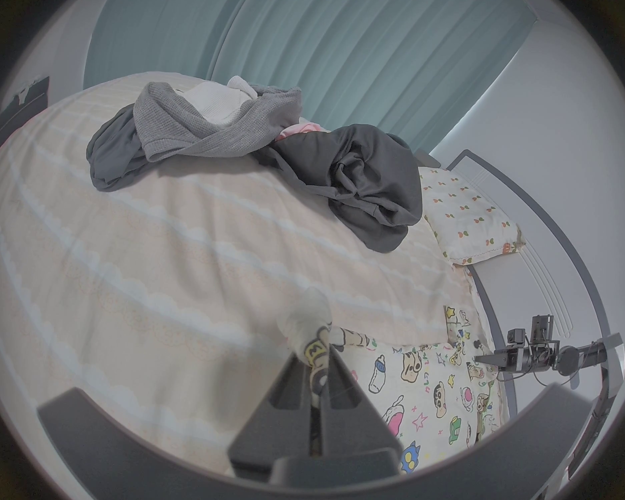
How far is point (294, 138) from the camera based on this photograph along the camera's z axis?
23.4 centimetres

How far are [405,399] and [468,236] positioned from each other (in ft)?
2.096

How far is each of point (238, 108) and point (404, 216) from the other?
0.304 m

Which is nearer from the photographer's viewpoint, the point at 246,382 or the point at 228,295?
the point at 246,382

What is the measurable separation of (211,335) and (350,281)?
17.0 centimetres

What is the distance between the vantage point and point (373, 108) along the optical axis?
91.8 centimetres

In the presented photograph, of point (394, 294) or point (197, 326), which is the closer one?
point (197, 326)

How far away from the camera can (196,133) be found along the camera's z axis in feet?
0.596

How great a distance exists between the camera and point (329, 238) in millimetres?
256

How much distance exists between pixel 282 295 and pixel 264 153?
0.244 meters

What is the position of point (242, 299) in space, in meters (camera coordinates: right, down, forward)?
(-0.061, 0.043, 0.142)

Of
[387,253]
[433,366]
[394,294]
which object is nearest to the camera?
[433,366]

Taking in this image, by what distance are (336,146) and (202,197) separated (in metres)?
0.183

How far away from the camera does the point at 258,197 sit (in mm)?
235

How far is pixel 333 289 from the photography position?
0.200 m

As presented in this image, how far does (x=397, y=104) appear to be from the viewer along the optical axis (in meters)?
0.905

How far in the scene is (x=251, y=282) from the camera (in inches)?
6.14

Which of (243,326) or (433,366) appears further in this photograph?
(433,366)

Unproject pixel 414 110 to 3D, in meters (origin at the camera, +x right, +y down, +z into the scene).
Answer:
(0.733, -1.012, 0.921)

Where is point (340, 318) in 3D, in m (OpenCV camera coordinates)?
(0.030, 0.073, 0.178)

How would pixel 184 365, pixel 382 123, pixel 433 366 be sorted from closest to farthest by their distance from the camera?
pixel 184 365, pixel 433 366, pixel 382 123

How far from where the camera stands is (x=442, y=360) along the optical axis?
17.9 cm

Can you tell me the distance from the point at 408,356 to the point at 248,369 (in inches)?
6.51
